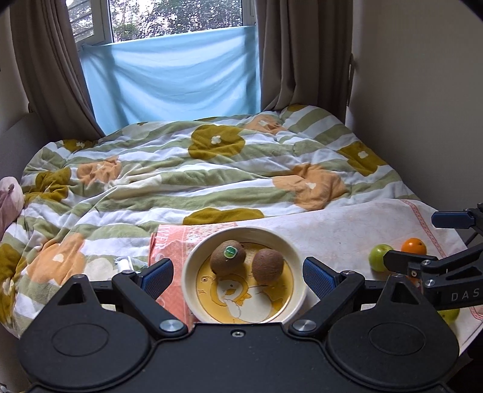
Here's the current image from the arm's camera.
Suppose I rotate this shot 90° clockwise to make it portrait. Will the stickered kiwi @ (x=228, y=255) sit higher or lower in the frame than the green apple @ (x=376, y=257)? higher
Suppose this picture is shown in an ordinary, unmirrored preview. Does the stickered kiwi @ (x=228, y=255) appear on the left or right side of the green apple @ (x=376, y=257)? left
